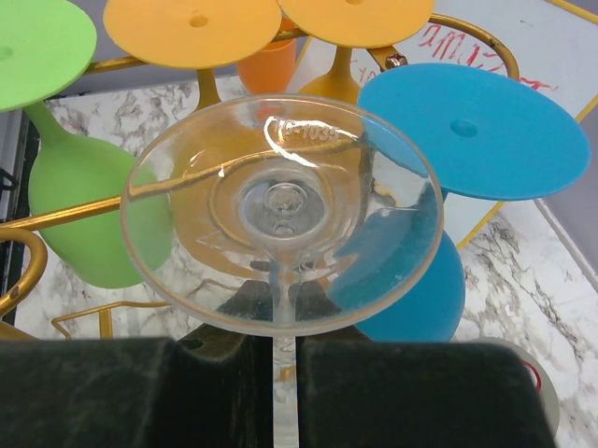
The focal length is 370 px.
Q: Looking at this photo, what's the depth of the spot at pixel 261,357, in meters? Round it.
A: About 0.09 meters.
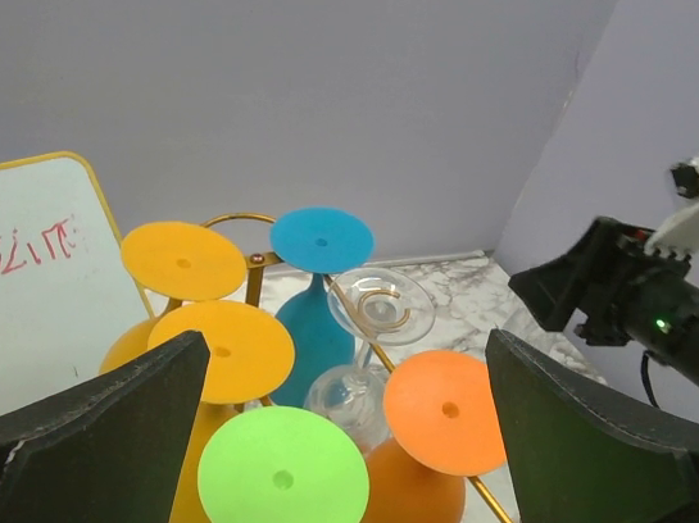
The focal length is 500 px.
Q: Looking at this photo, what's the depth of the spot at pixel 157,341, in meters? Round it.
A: About 0.26 meters.
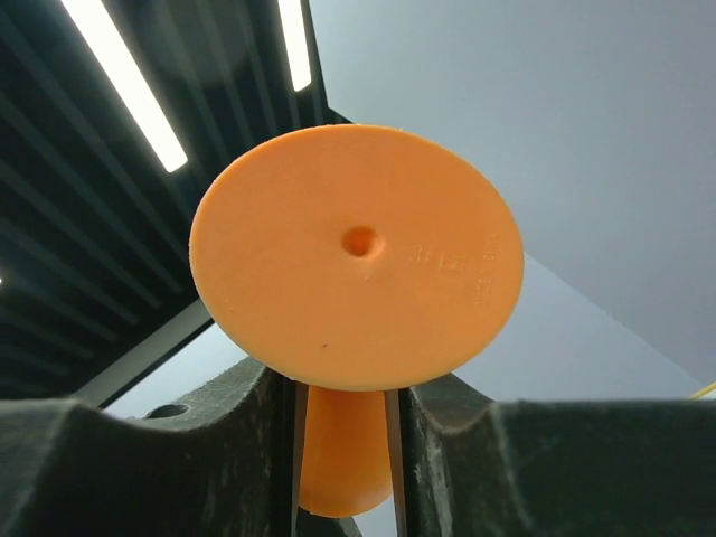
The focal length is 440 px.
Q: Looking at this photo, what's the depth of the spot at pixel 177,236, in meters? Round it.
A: About 2.43 meters.
